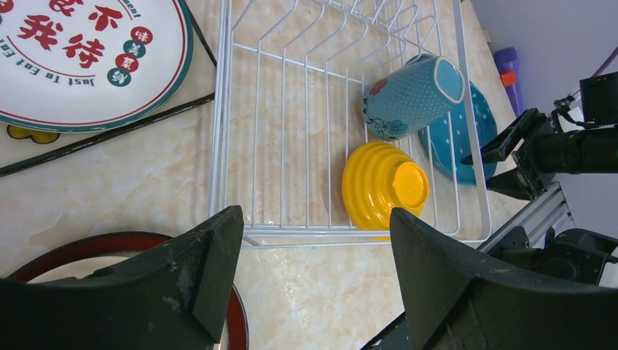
In the camera image, if the gripper moves a little to the right, is it moving away from or toward the blue-grey ceramic mug at (410, 98)? toward
To come at the blue-grey ceramic mug at (410, 98) from its side facing away from the gripper, should you approach it from its right or left, in the camera's view? right
